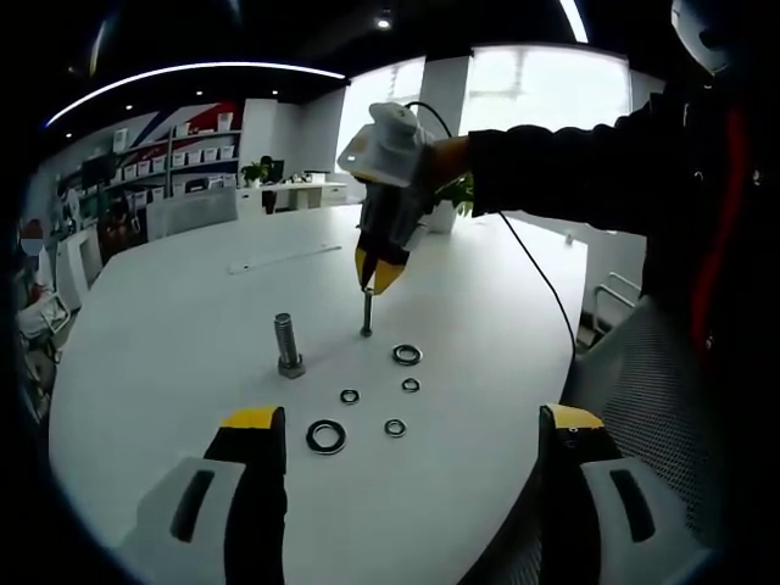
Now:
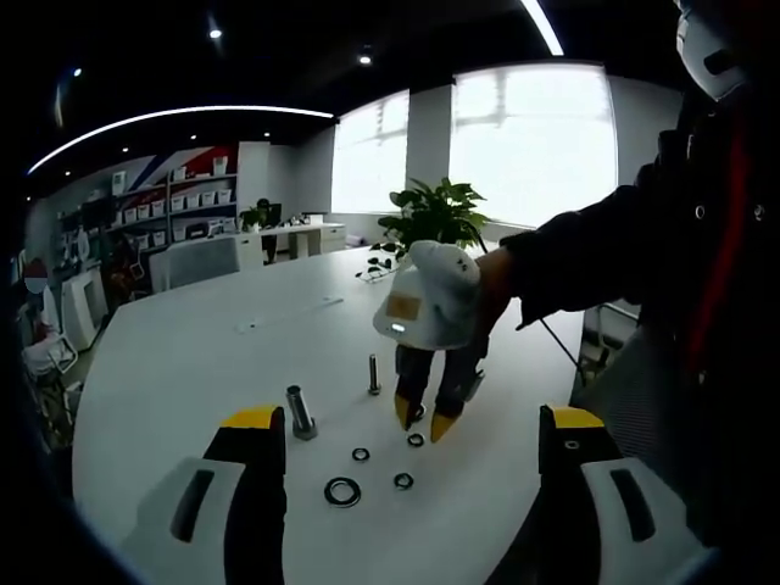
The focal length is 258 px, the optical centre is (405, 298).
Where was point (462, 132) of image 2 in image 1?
[475, 104]
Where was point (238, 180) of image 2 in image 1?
[242, 137]
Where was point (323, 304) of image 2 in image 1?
[320, 250]
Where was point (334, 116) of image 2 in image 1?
[345, 77]
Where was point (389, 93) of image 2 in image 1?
[404, 58]
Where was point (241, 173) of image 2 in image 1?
[246, 130]
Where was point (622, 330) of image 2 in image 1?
[617, 315]
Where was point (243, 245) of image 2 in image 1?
[242, 199]
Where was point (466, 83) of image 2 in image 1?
[484, 56]
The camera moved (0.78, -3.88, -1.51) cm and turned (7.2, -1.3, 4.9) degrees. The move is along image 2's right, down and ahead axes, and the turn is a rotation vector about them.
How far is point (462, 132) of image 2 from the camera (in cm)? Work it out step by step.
Match in image 1: (475, 104)
Lens distortion: too large to triangulate
Depth: about 238.8 cm
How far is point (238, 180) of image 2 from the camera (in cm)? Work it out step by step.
Match in image 1: (242, 137)
Lens distortion: too large to triangulate
Depth: about 391.1 cm
